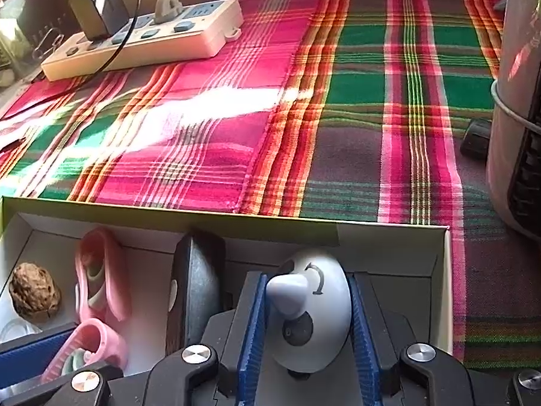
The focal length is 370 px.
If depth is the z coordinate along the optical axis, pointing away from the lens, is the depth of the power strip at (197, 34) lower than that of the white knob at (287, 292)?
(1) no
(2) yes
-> 1
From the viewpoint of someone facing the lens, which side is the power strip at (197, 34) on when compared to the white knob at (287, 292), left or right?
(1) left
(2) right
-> 2
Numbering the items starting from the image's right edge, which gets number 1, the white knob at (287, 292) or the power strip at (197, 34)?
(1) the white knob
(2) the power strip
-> 1
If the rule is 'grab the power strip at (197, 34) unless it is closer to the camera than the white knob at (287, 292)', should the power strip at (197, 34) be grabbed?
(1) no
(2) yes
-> 2
